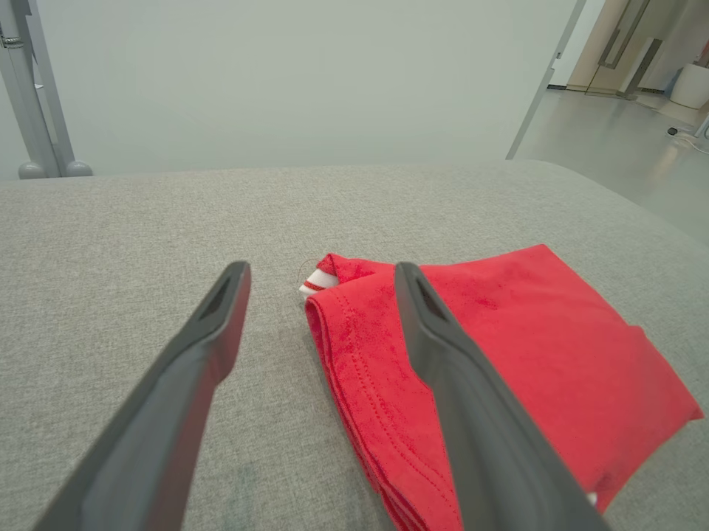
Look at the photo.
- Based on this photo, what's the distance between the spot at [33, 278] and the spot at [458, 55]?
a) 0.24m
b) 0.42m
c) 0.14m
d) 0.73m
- d
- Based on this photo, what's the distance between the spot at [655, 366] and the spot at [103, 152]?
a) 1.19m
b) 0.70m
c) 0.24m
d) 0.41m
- b
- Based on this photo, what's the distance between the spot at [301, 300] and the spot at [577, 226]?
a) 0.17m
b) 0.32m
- b
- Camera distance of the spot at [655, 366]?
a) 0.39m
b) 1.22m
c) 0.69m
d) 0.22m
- d
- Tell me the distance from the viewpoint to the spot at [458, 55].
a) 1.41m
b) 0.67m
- b
